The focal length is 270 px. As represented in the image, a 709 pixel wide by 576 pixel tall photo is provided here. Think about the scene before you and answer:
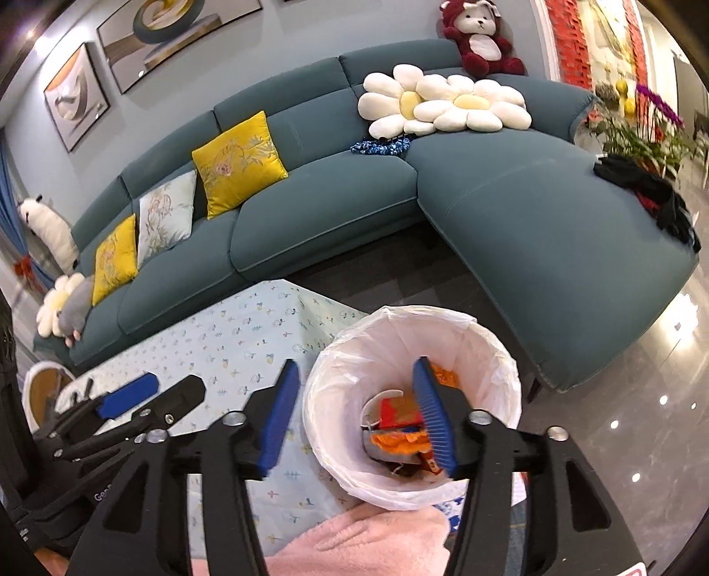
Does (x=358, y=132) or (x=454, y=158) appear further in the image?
(x=358, y=132)

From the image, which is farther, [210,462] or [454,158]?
[454,158]

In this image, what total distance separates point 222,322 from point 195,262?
531mm

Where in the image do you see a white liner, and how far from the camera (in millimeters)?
[479,350], 325 millimeters

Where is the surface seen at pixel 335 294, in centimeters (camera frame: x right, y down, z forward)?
(-8.5, -1.4, 111.1)

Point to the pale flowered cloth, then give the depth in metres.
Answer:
(247, 346), 0.444 metres

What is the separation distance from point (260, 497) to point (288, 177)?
1.095m

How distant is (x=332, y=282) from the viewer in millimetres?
1157

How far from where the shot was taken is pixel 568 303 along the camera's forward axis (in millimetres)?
361

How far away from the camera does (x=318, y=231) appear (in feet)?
2.815

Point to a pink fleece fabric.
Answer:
(354, 540)

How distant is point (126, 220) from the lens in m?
1.115

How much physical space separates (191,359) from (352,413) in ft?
1.096

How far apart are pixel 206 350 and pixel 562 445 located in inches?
21.55

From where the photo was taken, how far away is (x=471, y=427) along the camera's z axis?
72 millimetres

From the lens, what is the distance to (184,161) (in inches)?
44.32

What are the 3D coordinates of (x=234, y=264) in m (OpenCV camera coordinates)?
(-0.418, -0.114, 0.877)

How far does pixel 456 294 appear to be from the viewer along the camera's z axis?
0.926 metres

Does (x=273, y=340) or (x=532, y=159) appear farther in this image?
(x=532, y=159)

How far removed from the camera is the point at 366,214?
85.8 centimetres
